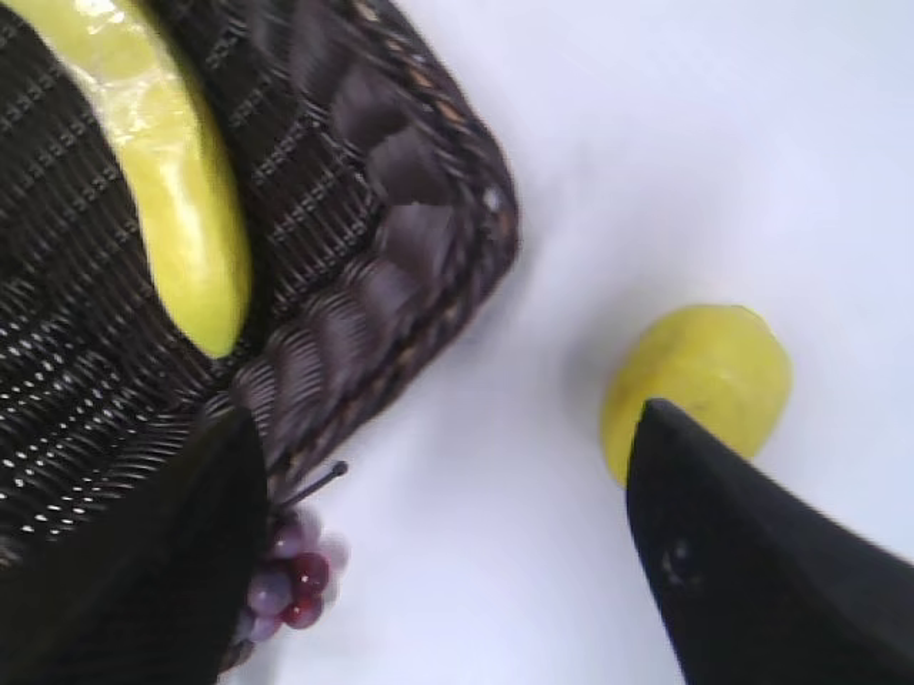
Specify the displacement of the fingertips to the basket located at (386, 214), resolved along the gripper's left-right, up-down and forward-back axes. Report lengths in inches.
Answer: 0.9 inches to the left; 0.0 inches up; 6.0 inches forward
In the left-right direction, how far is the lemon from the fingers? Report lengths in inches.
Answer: 3.5 inches to the right
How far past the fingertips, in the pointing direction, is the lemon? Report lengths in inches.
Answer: ~4.4 inches
